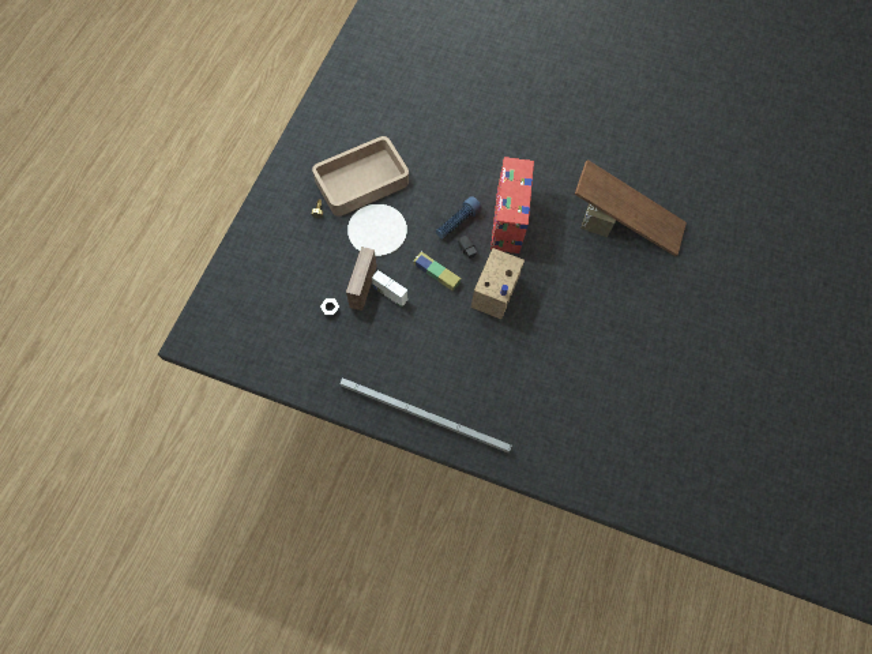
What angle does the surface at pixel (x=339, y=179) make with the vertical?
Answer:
about 90 deg
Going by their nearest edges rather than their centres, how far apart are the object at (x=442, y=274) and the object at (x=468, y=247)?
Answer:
about 4cm
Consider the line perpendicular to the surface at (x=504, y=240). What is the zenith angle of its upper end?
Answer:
about 90 deg
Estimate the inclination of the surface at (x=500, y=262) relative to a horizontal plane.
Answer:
about 0 deg
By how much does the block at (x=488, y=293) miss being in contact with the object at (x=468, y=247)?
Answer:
about 3cm
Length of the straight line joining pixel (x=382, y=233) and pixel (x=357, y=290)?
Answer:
about 15cm
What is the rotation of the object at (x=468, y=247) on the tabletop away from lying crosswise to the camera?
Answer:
about 62 deg
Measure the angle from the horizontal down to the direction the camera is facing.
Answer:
about 68 deg
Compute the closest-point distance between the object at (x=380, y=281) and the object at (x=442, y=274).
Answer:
about 6cm
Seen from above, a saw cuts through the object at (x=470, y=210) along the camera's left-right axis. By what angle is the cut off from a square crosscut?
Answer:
about 41 deg
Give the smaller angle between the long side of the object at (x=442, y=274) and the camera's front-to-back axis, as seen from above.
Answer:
about 58 deg
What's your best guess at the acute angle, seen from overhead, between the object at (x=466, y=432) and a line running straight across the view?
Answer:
about 22 deg
